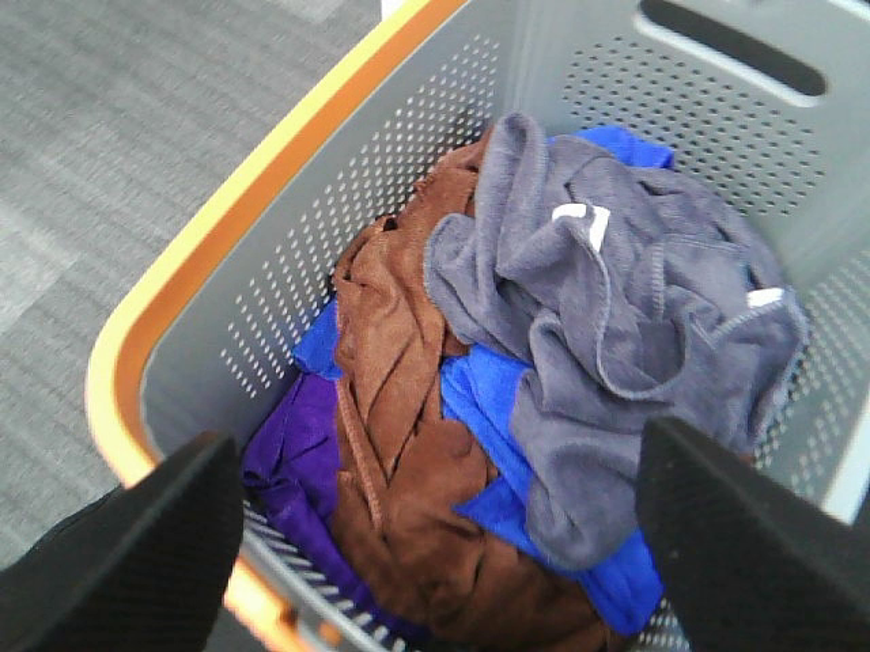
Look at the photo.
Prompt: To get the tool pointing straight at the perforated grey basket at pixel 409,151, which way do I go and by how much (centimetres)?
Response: Left by 1 cm / up by 1 cm.

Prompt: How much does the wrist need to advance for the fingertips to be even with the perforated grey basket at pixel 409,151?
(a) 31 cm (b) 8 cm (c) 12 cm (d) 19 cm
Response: (a) 31 cm

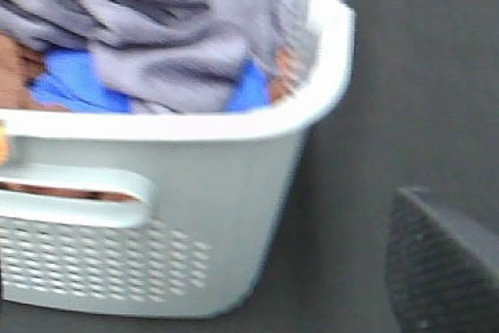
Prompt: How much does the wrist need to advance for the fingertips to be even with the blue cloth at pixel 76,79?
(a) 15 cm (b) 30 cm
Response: (b) 30 cm

